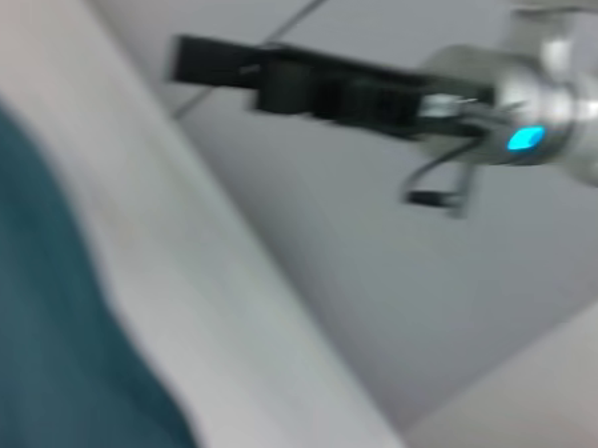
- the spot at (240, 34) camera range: 78 centimetres
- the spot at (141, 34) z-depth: 80 centimetres
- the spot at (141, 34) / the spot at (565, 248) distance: 45 centimetres
